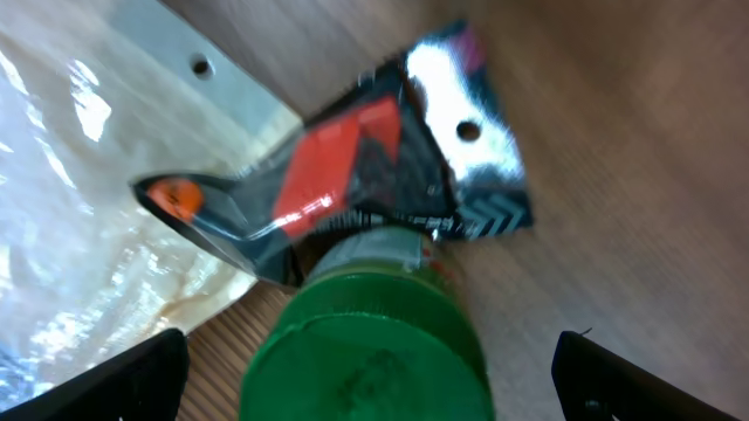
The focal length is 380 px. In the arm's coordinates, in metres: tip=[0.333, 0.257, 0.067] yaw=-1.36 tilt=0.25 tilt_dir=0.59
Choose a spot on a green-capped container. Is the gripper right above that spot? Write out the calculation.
Green-capped container: at (370, 356)
Where the gripper would land: (369, 349)
Gap right in the image ≈ 0.000 m
Gap up in the image ≈ 0.001 m
Image right, in the arm's axes = (cos(yaw), sin(yaw)) = (cos(-1.36), sin(-1.36)) = (0.209, -0.978)
Image up, in the arm's axes = (-sin(yaw), cos(yaw)) = (0.978, 0.209)
Move = gap right · image right + gap up · image up = 0.000 · (0.209, -0.978) + 0.001 · (0.978, 0.209) = (0.001, 0.000) m
New position = tip + move = (0.333, 0.257) + (0.001, 0.000) = (0.334, 0.257) m
Length of the move = √(0.001² + 0.000²) = 0.001 m
Lined up (within 0.02 m)? 0.001 < 0.02, so yes
